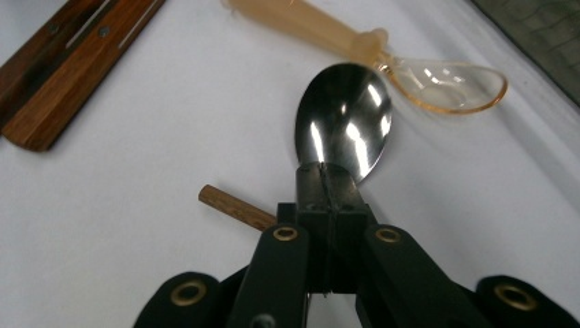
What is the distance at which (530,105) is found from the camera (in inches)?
4.87

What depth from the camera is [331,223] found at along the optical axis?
7.0 centimetres

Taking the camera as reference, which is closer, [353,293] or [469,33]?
[353,293]

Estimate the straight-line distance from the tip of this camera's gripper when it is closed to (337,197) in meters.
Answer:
0.036

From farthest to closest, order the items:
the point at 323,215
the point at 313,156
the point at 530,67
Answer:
the point at 530,67 > the point at 313,156 > the point at 323,215

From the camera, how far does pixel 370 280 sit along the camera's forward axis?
0.212 ft

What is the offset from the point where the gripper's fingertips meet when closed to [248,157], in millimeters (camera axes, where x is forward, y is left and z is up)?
(11, 26, 9)

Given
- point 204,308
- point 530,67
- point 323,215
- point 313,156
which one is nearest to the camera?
point 204,308

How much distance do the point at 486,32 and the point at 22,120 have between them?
0.677 ft

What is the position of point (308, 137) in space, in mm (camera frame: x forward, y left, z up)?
(108, -7, 10)

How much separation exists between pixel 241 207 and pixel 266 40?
0.270 ft

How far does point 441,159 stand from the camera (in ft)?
0.389

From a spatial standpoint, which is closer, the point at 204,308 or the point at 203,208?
the point at 204,308

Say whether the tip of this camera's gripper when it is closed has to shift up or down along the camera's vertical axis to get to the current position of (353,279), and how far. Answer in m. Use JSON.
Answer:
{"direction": "down", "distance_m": 0.021}

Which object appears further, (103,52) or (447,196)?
(103,52)

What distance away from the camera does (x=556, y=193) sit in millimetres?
112

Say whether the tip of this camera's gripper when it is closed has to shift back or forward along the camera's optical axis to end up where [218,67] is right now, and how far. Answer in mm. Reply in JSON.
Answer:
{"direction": "forward", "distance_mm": 27}

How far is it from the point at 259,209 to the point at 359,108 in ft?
0.175

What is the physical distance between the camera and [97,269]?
0.364ft

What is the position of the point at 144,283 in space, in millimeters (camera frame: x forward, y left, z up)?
(109, 53, -44)

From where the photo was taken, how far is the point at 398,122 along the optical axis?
0.125 meters

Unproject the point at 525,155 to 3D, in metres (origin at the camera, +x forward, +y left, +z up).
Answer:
(0.117, -0.094, 0.004)

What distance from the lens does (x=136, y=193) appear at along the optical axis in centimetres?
12.1

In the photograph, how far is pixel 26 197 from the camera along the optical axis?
0.122 meters

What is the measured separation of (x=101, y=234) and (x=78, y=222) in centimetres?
1.2

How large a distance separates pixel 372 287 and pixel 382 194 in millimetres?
57

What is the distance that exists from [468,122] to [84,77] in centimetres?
16.7
